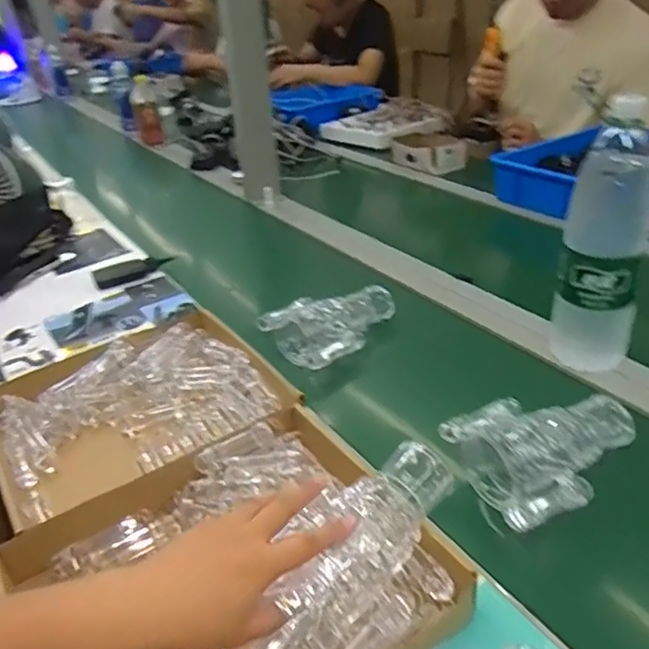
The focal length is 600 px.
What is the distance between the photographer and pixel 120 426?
2.397 ft

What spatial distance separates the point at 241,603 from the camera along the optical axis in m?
0.41

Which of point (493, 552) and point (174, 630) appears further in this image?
point (493, 552)

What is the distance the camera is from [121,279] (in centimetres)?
107.3

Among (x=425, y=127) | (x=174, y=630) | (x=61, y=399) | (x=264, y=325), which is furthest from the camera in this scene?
(x=425, y=127)

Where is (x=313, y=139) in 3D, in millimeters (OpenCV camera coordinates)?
(-32, -560, 1828)

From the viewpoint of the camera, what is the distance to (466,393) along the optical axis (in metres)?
0.91

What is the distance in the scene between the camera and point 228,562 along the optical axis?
1.345 ft

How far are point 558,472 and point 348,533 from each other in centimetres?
26.3

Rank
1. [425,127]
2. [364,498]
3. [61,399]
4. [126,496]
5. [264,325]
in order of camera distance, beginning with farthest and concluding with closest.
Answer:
[425,127]
[264,325]
[61,399]
[126,496]
[364,498]

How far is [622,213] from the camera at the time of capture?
66.4cm

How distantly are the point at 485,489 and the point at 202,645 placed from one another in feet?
1.05

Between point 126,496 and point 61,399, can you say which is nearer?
point 126,496

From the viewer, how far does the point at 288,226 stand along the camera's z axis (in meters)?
1.40

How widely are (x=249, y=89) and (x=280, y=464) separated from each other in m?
1.06

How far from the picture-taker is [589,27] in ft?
5.15

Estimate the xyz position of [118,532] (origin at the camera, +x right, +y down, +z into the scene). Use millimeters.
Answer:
(-193, 195, 564)

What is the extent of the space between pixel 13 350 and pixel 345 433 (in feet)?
1.72

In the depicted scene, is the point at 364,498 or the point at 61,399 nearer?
the point at 364,498

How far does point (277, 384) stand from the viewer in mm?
675

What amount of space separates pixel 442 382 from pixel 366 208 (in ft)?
3.18

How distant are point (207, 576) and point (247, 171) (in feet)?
4.04

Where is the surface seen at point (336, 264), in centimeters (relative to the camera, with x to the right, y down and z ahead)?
(2.6, -12.7, 127.3)
